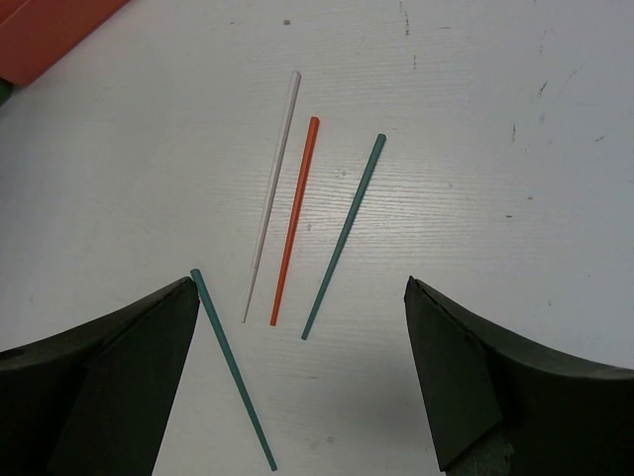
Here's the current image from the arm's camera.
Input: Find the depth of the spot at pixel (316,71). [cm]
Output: 35.5 cm.
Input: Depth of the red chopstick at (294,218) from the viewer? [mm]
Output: 345 mm.
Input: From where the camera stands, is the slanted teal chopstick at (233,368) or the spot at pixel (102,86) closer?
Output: The slanted teal chopstick at (233,368).
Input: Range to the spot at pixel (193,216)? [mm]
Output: 367 mm.
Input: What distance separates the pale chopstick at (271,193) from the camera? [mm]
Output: 351 mm.
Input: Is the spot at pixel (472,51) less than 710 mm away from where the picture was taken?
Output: Yes.
